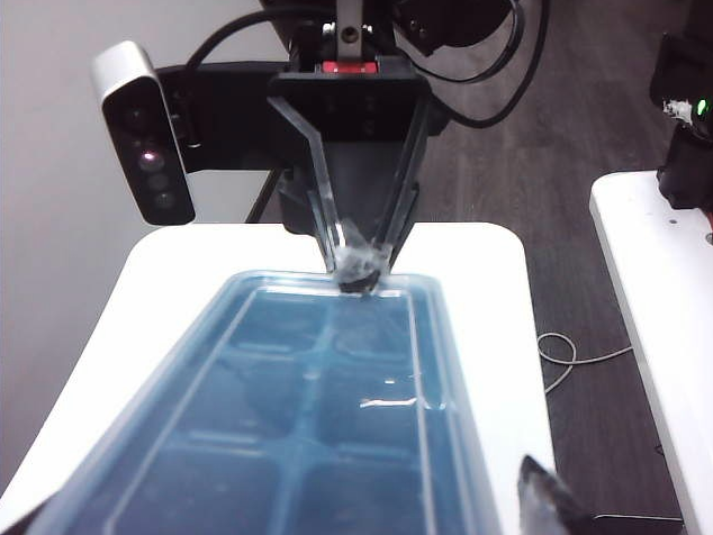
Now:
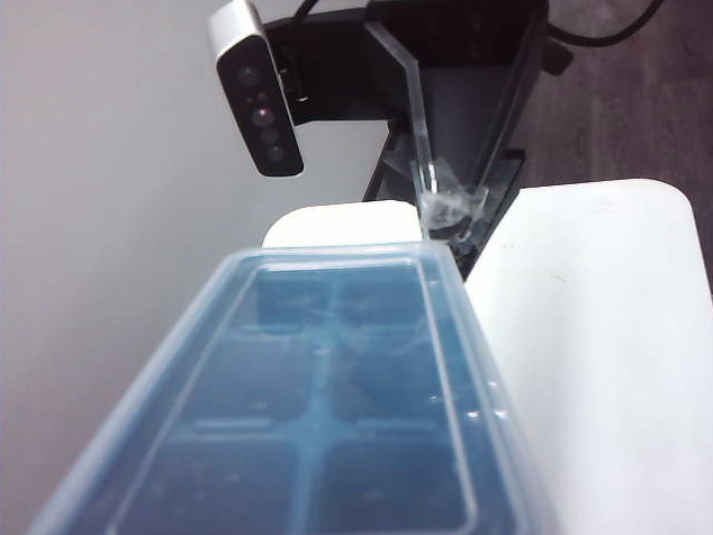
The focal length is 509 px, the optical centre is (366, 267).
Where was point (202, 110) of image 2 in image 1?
[73, 119]
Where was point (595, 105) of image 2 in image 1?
[462, 160]
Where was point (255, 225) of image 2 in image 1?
[123, 243]
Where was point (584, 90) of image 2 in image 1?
[453, 146]
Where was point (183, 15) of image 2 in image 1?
[62, 20]
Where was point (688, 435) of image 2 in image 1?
[510, 440]
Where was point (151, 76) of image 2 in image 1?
[18, 77]
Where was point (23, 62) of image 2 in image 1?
out of view
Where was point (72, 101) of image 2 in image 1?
out of view
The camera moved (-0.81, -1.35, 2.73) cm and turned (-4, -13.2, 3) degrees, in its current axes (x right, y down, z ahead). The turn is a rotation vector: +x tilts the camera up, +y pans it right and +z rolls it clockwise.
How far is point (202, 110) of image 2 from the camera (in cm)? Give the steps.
Match in image 1: (73, 119)
Lens distortion: small
Without the rotation = (73, 119) rotated by (4, 13.2, -3) degrees = (201, 108)
Shift in y = 108 - 110 = -2 px, too small to triangulate
Estimated depth ~ 98.7 cm
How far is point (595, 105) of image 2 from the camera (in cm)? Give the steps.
Match in image 1: (462, 160)
Lens distortion: small
Without the rotation = (462, 160) rotated by (4, 13.2, -3) degrees = (587, 104)
Shift in x = 587 - 595 = -8 px, too small to triangulate
Estimated depth ~ 175.1 cm
